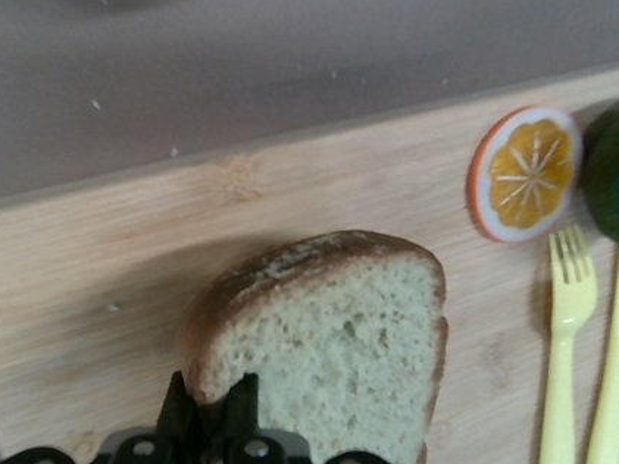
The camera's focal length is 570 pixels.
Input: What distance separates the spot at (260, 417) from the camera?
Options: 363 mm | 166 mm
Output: 166 mm
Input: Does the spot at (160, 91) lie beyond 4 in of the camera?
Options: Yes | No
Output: Yes
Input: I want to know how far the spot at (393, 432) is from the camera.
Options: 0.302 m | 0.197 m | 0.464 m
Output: 0.197 m
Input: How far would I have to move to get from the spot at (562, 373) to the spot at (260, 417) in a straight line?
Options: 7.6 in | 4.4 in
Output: 7.6 in
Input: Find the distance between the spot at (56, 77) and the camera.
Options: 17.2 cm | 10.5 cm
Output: 17.2 cm
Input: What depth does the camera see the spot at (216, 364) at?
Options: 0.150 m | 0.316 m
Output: 0.150 m
